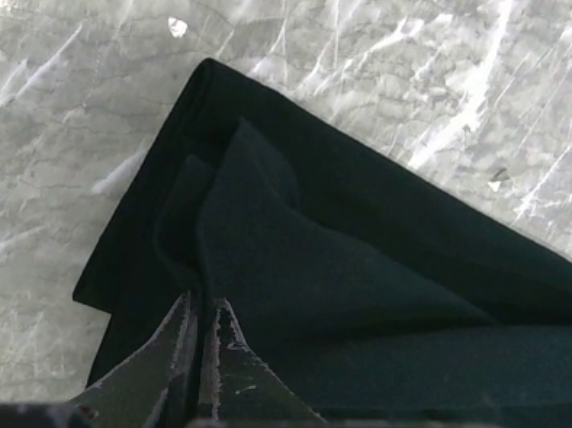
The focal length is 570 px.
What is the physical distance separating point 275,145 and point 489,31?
0.386 ft

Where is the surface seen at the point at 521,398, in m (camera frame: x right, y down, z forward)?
(0.122, 0.096, 0.301)

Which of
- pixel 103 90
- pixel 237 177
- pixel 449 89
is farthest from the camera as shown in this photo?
pixel 449 89

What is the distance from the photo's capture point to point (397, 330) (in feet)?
0.892

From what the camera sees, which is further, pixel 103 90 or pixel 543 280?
pixel 543 280

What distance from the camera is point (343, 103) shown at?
0.244 metres

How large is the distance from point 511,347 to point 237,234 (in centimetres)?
16.0

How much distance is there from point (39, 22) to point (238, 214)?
0.323 ft

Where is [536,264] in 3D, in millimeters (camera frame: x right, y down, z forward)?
(131, 27, 311)

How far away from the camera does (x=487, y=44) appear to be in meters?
0.270

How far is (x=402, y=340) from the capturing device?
0.268 meters

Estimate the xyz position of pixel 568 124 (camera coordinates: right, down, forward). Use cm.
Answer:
(14.4, -4.6, 30.8)

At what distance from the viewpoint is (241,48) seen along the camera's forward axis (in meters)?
0.217

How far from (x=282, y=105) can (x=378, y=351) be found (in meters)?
0.119

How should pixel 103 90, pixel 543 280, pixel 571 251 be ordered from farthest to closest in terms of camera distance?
pixel 571 251, pixel 543 280, pixel 103 90

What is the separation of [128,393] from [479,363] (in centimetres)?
24.1

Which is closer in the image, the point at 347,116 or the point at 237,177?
the point at 237,177

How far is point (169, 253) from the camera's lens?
0.212m

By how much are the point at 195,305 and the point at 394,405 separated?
0.167 metres

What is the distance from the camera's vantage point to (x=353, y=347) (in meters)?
0.257

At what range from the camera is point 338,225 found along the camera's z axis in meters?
0.253

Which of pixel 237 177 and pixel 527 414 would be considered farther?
pixel 527 414

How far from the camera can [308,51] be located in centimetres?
23.0
